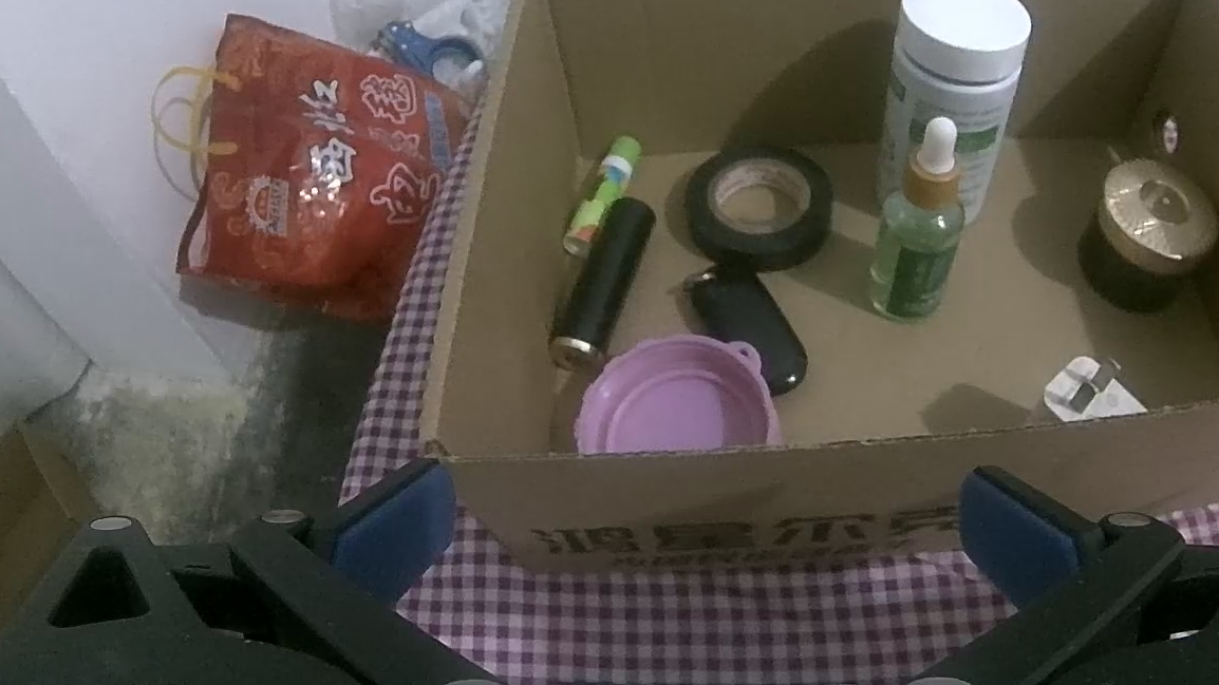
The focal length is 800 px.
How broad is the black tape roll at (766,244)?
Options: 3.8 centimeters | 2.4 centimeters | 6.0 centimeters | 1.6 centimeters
6.0 centimeters

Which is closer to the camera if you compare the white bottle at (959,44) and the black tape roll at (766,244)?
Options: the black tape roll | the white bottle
the white bottle

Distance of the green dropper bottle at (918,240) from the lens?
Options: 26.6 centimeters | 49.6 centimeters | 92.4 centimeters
26.6 centimeters

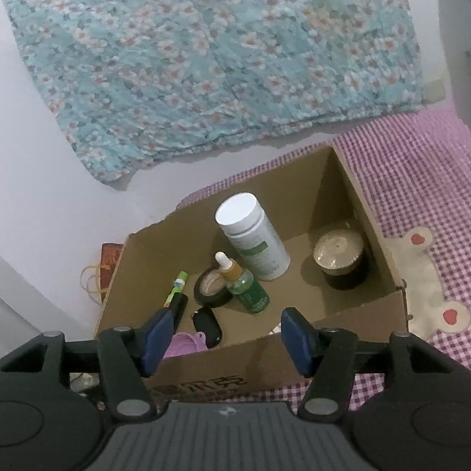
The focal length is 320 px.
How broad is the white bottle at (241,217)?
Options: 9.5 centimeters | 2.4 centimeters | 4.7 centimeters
4.7 centimeters

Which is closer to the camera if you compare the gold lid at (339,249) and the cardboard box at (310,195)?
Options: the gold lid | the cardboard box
the gold lid

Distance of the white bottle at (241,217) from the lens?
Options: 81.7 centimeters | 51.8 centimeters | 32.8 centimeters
32.8 centimeters

